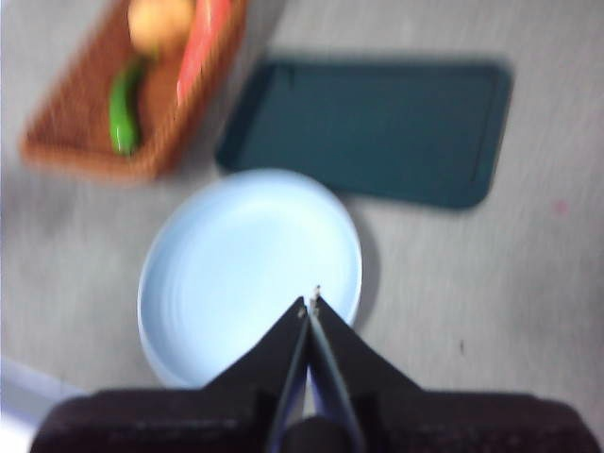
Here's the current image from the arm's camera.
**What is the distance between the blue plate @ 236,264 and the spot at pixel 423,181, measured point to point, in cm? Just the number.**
18.3

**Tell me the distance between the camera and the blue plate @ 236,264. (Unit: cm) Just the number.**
39.1

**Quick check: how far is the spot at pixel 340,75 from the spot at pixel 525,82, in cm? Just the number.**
17.5

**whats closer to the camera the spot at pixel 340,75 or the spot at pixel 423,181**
spot at pixel 423,181

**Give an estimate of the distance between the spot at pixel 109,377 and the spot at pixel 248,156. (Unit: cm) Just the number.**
24.3

